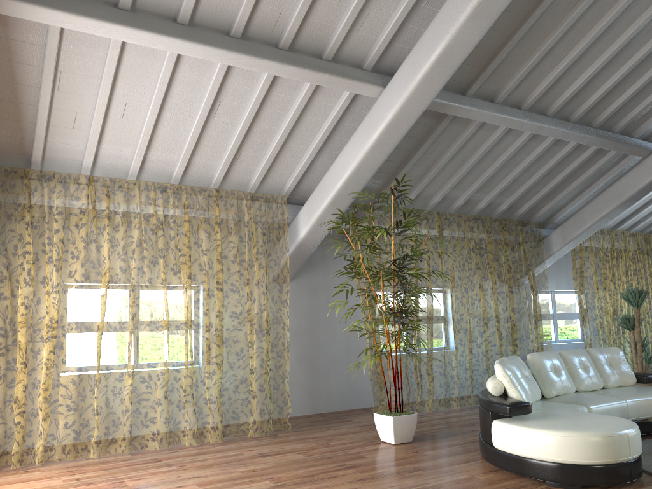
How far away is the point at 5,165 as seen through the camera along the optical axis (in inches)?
202

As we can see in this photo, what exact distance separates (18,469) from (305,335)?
350cm

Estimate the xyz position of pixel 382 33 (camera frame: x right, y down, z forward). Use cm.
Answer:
(49, -184, 493)

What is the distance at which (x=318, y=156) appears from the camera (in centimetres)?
615

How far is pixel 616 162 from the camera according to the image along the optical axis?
791 centimetres

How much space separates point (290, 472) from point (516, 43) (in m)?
4.41

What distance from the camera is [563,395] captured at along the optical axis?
5.34m

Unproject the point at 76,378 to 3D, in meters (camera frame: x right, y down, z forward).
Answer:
(-5.15, 2.77, 11.67)

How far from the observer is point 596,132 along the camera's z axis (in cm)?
686

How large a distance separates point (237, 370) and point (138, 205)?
4002mm

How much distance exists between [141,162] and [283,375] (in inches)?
261

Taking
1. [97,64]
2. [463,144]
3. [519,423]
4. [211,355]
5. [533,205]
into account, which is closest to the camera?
[519,423]

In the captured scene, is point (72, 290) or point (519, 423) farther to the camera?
point (72, 290)

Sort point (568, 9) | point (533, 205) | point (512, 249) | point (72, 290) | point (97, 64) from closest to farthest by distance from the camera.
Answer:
point (97, 64), point (568, 9), point (533, 205), point (72, 290), point (512, 249)

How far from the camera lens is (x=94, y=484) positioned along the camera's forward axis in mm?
4163

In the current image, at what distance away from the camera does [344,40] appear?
4910mm

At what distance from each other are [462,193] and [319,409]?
11.1 feet

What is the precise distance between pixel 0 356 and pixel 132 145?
8.94 meters

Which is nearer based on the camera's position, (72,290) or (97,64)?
(97,64)

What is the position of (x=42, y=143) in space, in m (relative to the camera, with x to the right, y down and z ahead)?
(-2.48, -0.88, 4.93)

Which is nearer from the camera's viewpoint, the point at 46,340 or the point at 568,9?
the point at 568,9

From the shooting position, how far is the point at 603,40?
5.75 m

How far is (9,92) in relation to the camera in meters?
4.49
